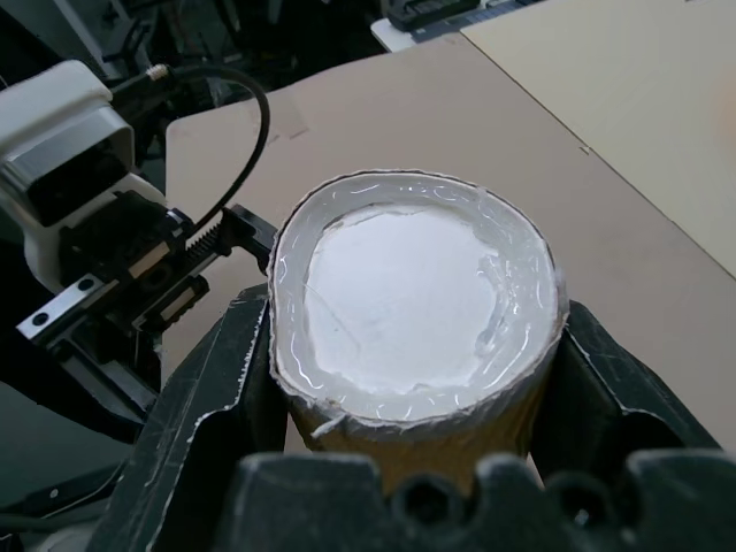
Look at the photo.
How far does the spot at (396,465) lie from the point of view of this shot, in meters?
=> Approx. 0.066 meters.
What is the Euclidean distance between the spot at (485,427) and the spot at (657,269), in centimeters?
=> Approx. 29.6 centimeters.
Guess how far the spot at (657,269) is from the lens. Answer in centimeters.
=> Approx. 30.2 centimeters.
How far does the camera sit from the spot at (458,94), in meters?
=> Approx. 0.485 meters.
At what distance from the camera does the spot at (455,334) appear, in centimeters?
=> Approx. 7.5 centimeters.
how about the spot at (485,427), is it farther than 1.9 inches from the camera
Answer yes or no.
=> Yes.
